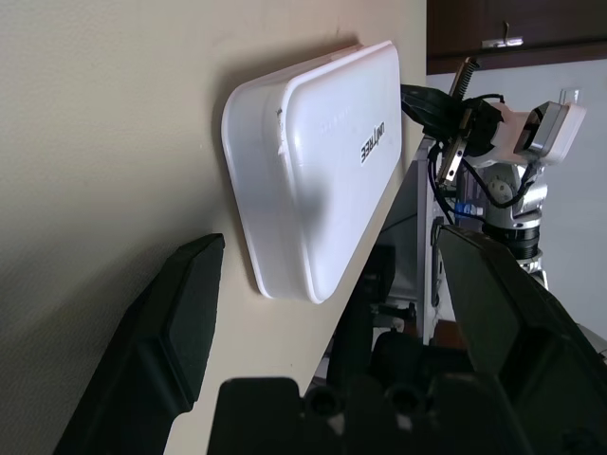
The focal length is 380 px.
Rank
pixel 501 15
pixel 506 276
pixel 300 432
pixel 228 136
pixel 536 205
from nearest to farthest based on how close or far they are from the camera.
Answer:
pixel 300 432, pixel 506 276, pixel 228 136, pixel 536 205, pixel 501 15

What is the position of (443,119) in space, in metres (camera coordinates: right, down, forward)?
(0.164, -0.130, 0.442)

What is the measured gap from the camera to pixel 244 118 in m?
0.118

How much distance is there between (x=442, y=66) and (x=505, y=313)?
241.9 cm

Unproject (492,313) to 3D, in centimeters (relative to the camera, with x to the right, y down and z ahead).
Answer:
(4.3, 1.9, 8.6)

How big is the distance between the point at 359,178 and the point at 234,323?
0.299 ft

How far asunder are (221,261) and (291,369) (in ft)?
0.348

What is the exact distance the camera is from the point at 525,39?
1.982 m

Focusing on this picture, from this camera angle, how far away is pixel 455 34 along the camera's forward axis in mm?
2079

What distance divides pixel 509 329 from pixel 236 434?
0.058 metres

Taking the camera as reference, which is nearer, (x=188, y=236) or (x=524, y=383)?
(x=524, y=383)

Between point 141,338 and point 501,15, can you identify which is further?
point 501,15

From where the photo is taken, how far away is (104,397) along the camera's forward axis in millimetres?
64

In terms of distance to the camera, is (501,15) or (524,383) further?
(501,15)

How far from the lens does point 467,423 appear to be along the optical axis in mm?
55

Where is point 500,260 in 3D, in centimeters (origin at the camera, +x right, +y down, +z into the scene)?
(4.8, 0.8, 9.2)

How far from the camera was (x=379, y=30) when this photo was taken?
33.2 centimetres

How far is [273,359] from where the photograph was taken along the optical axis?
0.182m

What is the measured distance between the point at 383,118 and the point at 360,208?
0.069m

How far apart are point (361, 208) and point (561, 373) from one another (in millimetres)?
132

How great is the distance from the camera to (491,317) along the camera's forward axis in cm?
8.6

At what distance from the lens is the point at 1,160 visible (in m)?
0.070

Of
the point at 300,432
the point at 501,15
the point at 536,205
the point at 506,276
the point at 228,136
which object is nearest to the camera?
the point at 300,432
